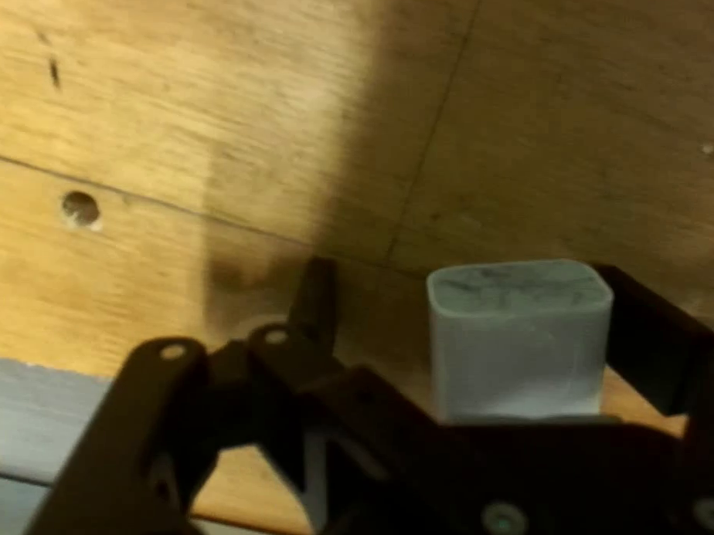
depth at the spot at x=702, y=194 (cm)	14
the spot at x=535, y=388 depth (from camera) (cm)	13
line length the spot at x=582, y=132 to the spot at x=702, y=194 (cm)	4
camera proximity the spot at x=148, y=442 vs the spot at x=582, y=132	spot at x=148, y=442
the spot at x=583, y=67 z distance from camera (cm)	13
lens-to-spot at x=492, y=344 distance (cm)	13
straight-line distance the spot at x=148, y=442 to the spot at x=535, y=388 (cm)	9
